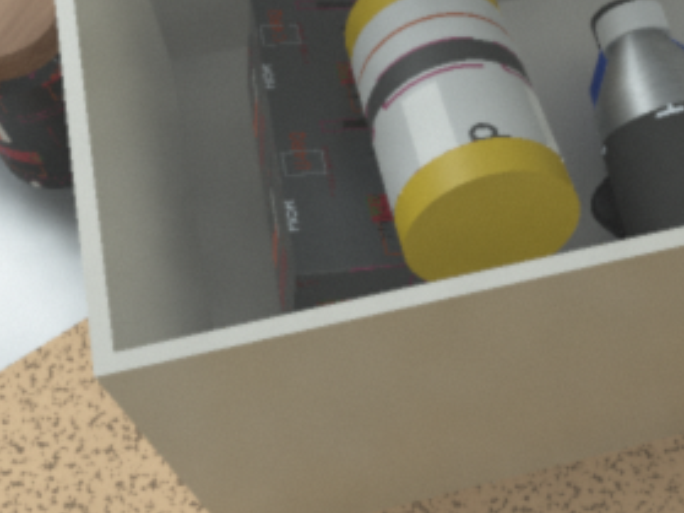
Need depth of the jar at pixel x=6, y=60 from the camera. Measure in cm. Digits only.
44.6
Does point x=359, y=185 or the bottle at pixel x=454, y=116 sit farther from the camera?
point x=359, y=185
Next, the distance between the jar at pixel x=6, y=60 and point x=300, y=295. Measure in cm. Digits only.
16.3
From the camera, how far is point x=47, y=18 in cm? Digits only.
45.2
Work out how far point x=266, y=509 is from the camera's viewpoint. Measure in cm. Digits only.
41.2
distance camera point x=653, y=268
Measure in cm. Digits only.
27.5
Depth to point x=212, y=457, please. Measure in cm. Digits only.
33.8
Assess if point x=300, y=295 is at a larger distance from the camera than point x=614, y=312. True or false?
True.
